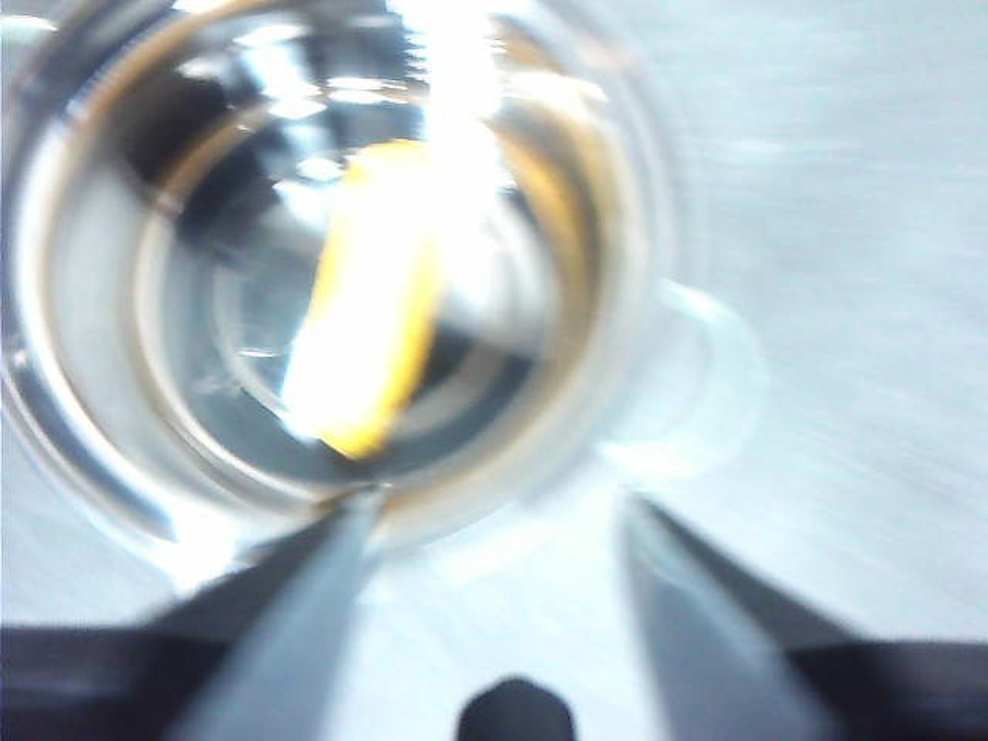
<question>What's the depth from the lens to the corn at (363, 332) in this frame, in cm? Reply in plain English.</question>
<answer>Seen from the camera, the corn at (363, 332) lies at a depth of 30.2 cm.</answer>
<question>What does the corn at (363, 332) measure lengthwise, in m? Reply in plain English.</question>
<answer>Measured along its longest side, the corn at (363, 332) is about 0.141 m.</answer>
